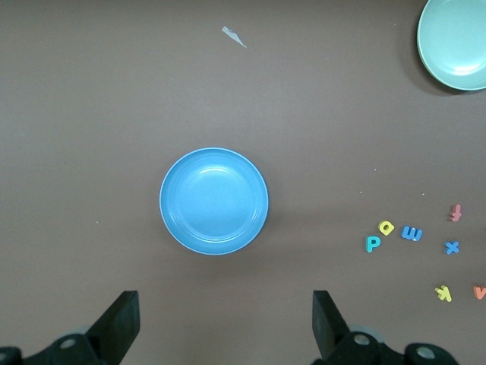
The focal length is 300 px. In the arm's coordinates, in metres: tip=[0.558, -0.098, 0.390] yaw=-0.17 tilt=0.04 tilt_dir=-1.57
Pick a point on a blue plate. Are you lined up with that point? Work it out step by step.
Blue plate: pixel (213, 190)
Going straight down, the gripper lands at: (238, 192)
Offset right in the picture ≈ -0.046 m
Offset up in the picture ≈ 0.003 m
Picture right, in the arm's axes = (cos(yaw), sin(yaw)) = (cos(-0.17), sin(-0.17)) = (0.986, -0.169)
Picture up, in the arm's axes = (-sin(yaw), cos(yaw)) = (0.169, 0.986)
Move = offset right × picture right + offset up × picture up = -0.046 × (0.986, -0.169) + 0.003 × (0.169, 0.986) = (-0.045, 0.011) m
Goal = tip + move = (0.558, -0.098) + (-0.045, 0.011) = (0.513, -0.087) m
Length of the move = √((-0.045)² + 0.011²) = 0.046 m
Lined up (within 0.02 m)? 0.046 ≥ 0.02, so no
